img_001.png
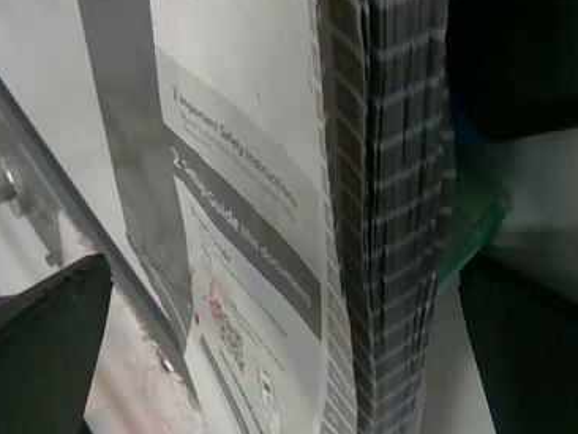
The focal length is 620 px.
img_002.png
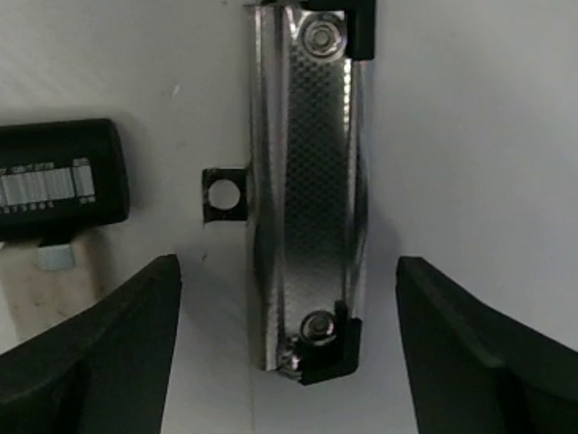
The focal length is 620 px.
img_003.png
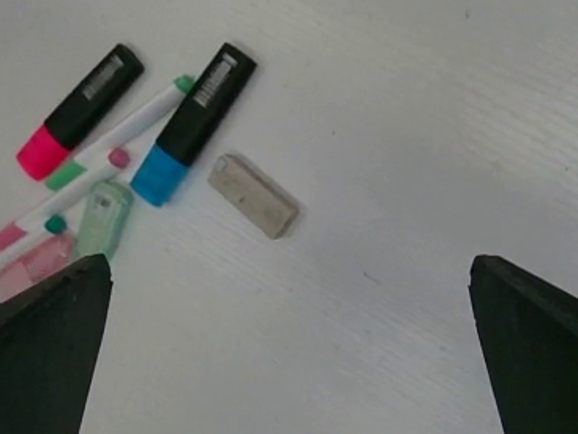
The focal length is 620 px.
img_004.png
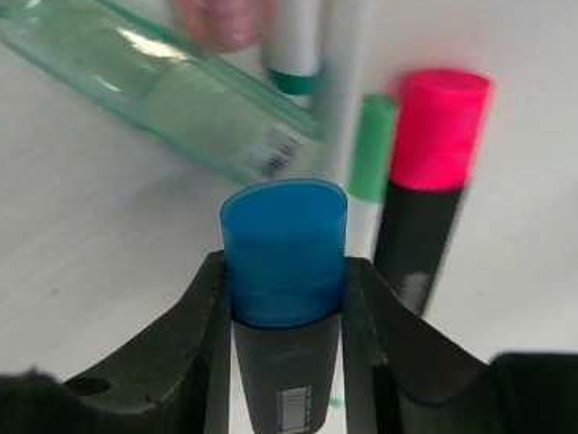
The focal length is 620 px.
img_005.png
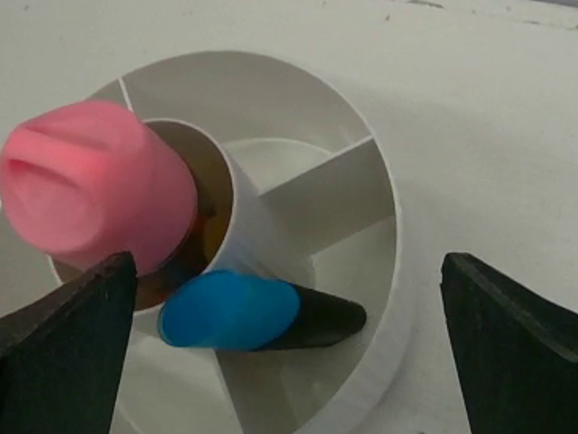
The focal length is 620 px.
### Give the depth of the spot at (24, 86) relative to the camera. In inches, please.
The camera is 14.8 inches from the spot at (24, 86).

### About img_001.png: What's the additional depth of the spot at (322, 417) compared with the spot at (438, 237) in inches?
Approximately 1.5 inches.

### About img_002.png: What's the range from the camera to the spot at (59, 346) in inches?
Somewhere near 3.6 inches.

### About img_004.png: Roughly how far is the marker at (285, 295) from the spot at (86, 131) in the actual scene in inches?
They're about 2.6 inches apart.

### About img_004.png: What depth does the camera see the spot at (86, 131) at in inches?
Approximately 6.0 inches.

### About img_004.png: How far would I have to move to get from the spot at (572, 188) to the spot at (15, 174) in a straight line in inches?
They're about 7.4 inches apart.

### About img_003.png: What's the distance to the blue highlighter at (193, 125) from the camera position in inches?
14.0 inches from the camera.

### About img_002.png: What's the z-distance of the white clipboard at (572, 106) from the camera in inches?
That's 5.7 inches.

